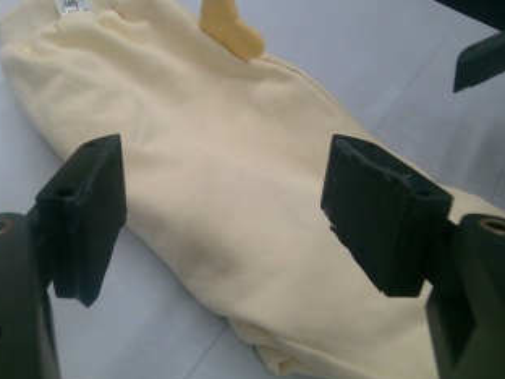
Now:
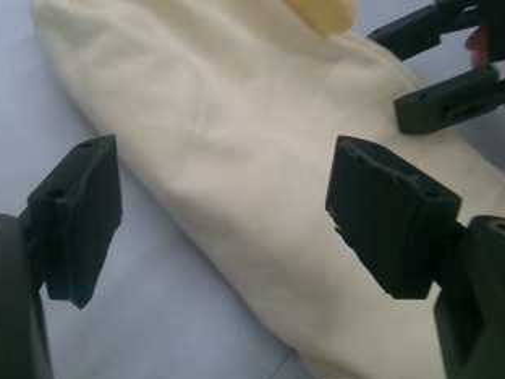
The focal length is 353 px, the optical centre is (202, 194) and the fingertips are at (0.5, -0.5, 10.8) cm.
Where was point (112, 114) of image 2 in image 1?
[67, 139]
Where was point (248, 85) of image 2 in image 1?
[184, 106]
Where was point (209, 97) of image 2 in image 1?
[149, 119]
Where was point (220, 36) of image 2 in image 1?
[158, 68]
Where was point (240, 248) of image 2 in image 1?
[176, 239]
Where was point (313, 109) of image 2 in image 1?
[242, 122]
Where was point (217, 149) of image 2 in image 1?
[158, 162]
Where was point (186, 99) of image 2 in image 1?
[128, 122]
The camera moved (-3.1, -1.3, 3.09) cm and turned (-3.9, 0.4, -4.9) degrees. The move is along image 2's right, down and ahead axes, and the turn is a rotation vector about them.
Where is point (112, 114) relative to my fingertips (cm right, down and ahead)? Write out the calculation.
Same point in image 1: (67, 139)
Lens distortion: small
With the camera's turn undone = (67, 139) rotated by (3.9, -0.4, 4.9) degrees = (69, 102)
Parallax in x = 69 - 112 = -43 px
Pixels from centre = 69 - 202 = -133 px
Depth = (focal length · move right - pixels from centre · move ahead) / parallax = (353 · (-3.1) - (-133) · 3.09) / (-43) = (-1094.3 - (-410.97)) / (-43) = -683.33 / (-43) = 15.9 cm
Right of the camera = (x - centre x) · depth / focal length = (112 - 202) · 15.9 / 353 = -4.1 cm
Down from the camera = (y - centre y) · depth / focal length = (114 - 194) · 15.9 / 353 = -3.6 cm
From the fingertips = (right, down, depth) - fingertips = (-4.1, -3.6, 15.9) - (0.5, -0.5, 10.8) = (-4.6, -3.1, 5.1) cm
Between the fingers? no
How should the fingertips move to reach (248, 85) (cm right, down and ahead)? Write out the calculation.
Same point in image 1: (184, 106)
Lens distortion: small
With the camera's turn undone = (184, 106) rotated by (3.9, -0.4, 4.9) degrees = (190, 79)
Parallax in x = 190 - 248 = -58 px
Pixels from centre = 190 - 202 = -12 px
Depth = (focal length · move right - pixels from centre · move ahead) / parallax = (353 · (-3.1) - (-12) · 3.09) / (-58) = (-1094.3 - (-37.08)) / (-58) = -1057.22 / (-58) = 18.2 cm
Right of the camera = (x - centre x) · depth / focal length = (248 - 202) · 18.2 / 353 = 2.4 cm
Down from the camera = (y - centre y) · depth / focal length = (85 - 194) · 18.2 / 353 = -5.6 cm
From the fingertips = (right, down, depth) - fingertips = (2.4, -5.6, 18.2) - (0.5, -0.5, 10.8) = (1.9, -5.1, 7.4) cm
Between the fingers? no
